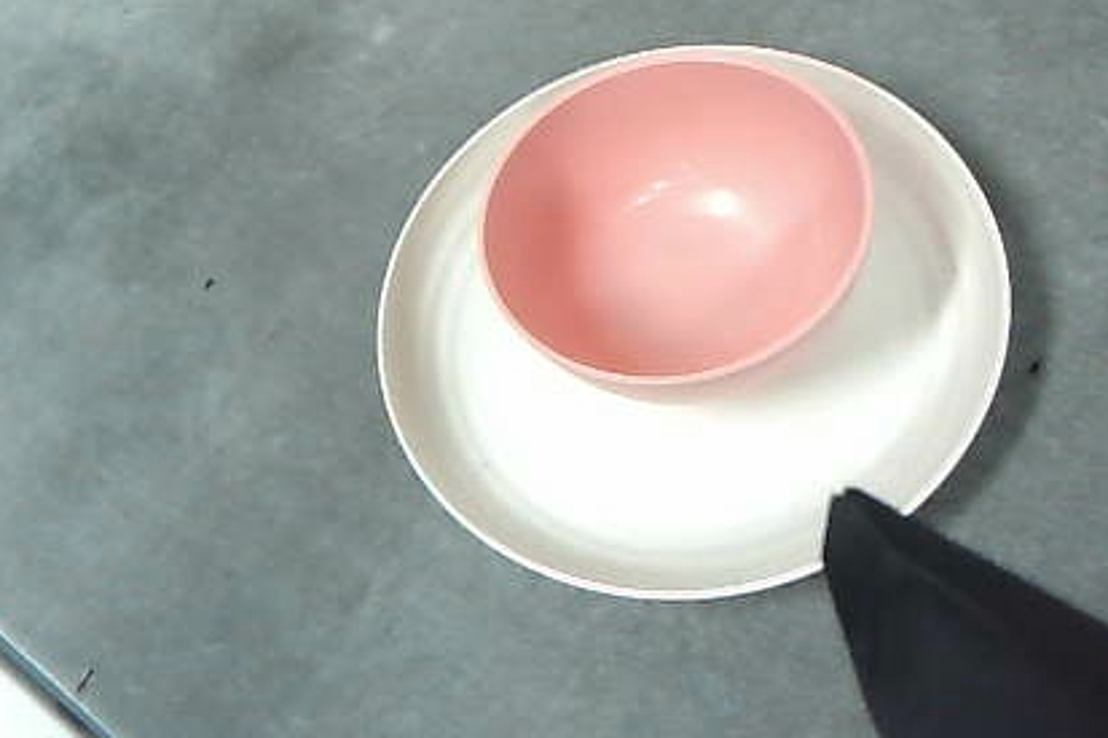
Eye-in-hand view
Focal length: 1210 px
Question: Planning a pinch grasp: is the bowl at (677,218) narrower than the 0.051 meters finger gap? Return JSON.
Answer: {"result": false}

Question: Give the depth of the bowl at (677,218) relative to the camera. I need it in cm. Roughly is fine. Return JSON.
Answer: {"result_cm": 43}

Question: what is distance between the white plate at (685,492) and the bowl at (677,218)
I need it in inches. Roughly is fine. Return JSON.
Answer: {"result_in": 4}

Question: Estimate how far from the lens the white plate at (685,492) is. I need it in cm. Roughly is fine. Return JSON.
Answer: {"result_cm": 38}

